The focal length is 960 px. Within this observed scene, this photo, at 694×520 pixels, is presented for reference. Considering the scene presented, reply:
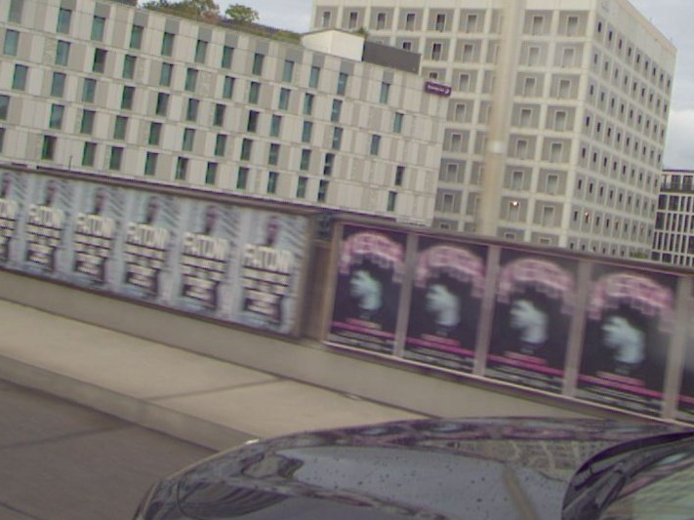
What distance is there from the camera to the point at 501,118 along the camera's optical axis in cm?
673

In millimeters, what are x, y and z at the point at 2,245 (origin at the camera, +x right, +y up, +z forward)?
(-3107, 136, 8838)

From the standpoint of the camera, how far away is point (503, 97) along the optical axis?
673 cm

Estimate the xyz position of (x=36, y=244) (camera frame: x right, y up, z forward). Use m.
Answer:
(-2.72, 0.14, 8.58)

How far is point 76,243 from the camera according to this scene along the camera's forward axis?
8.32m

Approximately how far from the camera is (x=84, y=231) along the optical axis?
27.2 feet

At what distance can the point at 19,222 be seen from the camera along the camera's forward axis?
871 cm

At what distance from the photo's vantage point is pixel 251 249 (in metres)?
7.36

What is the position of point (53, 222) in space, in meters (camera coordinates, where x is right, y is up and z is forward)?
(-2.56, 0.32, 8.48)

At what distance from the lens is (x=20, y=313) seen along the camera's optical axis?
8.32 m

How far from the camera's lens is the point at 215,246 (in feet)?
24.7

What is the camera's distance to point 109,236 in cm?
815
